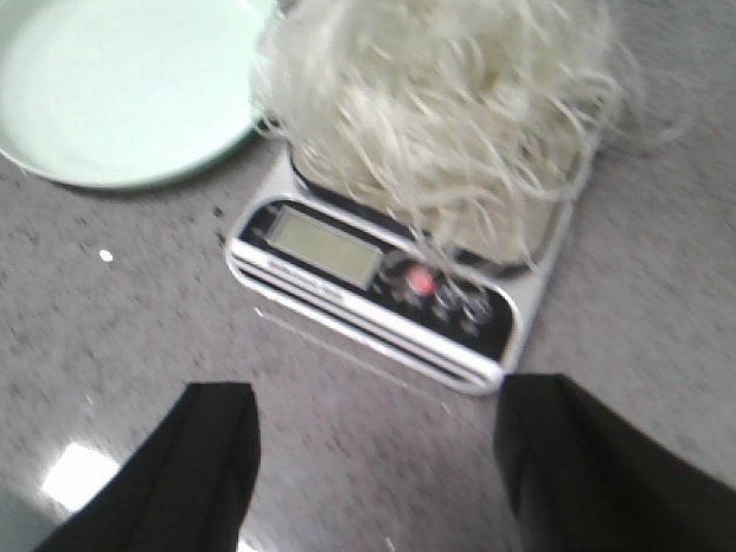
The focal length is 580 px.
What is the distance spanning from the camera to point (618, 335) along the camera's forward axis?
0.972 ft

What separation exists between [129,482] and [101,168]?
279 mm

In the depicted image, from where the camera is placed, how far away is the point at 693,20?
381 millimetres

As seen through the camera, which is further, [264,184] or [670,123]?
[670,123]

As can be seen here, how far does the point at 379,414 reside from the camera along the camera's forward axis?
280 millimetres

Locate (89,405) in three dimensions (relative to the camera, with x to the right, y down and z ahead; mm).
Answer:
(-132, 61, 280)

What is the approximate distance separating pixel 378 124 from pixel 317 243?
0.074 meters

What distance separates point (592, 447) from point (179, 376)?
234 millimetres

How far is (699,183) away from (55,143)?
364 millimetres

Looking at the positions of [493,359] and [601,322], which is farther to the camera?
[601,322]

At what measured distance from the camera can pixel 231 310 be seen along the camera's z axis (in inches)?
11.76

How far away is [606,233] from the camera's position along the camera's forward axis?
31.9cm

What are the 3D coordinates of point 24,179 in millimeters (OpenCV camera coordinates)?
(-192, -54, 326)

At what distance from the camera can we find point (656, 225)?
0.321m

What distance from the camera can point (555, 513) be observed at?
80mm

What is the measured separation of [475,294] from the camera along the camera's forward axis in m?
0.281

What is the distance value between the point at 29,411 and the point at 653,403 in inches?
11.68

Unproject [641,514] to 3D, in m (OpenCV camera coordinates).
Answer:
(0.034, 0.030, 0.075)

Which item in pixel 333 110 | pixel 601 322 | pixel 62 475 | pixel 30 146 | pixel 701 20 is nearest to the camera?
pixel 333 110

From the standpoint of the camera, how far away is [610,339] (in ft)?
0.971

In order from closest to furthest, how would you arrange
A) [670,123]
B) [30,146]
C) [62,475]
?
[62,475]
[30,146]
[670,123]

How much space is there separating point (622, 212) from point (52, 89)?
337mm

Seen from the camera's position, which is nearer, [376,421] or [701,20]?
[376,421]
